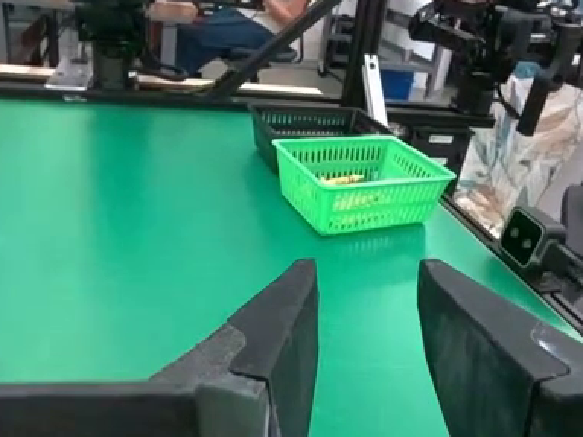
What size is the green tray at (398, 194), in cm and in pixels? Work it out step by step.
Real size ≈ 16.3 cm
Opposite edges: (282, 188), (448, 181)
Size in pixels = √((448 - 282)² + (188 - 181)²) = 166 px
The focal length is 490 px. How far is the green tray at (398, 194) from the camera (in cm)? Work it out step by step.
Distance from the camera = focal length × real size / size in pixels = 490 × 16.3 / 166 = 48.1 cm
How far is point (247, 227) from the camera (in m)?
0.442
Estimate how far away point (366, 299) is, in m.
0.377
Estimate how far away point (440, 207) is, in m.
0.554
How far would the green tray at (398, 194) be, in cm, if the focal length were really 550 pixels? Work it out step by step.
Distance from the camera = focal length × real size / size in pixels = 550 × 16.3 / 166 = 54.0 cm
